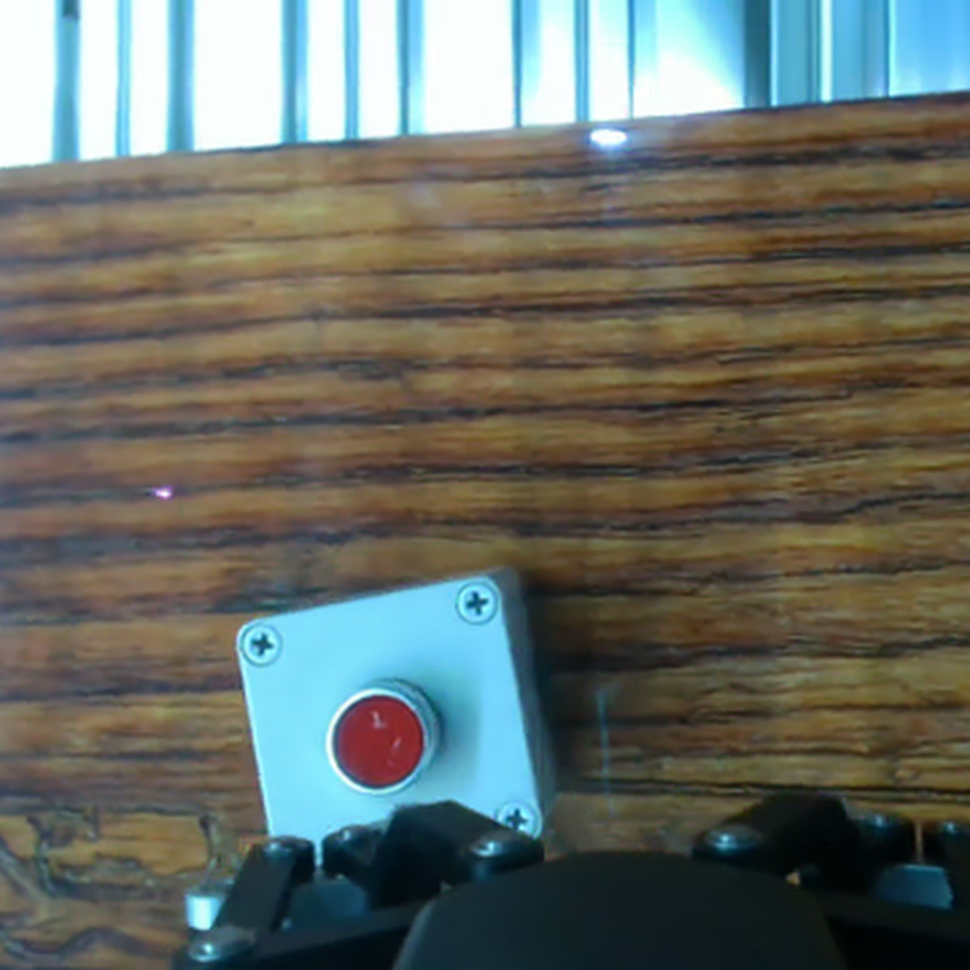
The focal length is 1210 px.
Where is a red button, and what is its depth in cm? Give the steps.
Location: (381, 739)
Endpoints: (332, 740), (429, 740)
Size in the image = 429 - 332 = 97 px
True size ≈ 2.4 cm
Distance from the camera = focal length · true size / size in the image = 1210 · 2.4 / 97 = 29.9 cm
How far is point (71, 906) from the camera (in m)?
0.403
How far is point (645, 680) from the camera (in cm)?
39.7
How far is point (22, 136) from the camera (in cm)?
41.0
